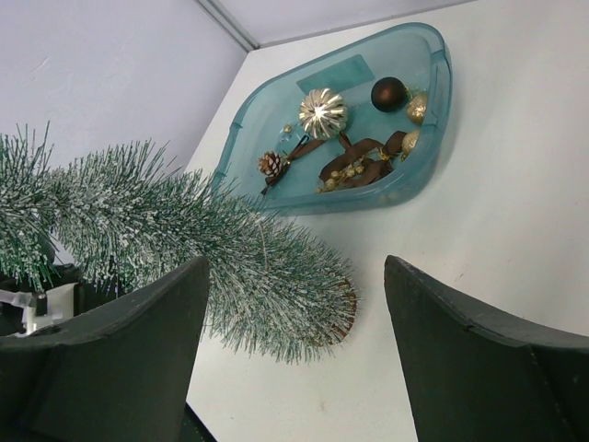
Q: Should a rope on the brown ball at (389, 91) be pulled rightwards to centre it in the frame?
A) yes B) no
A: B)
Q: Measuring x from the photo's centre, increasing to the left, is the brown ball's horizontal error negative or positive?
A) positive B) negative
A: B)
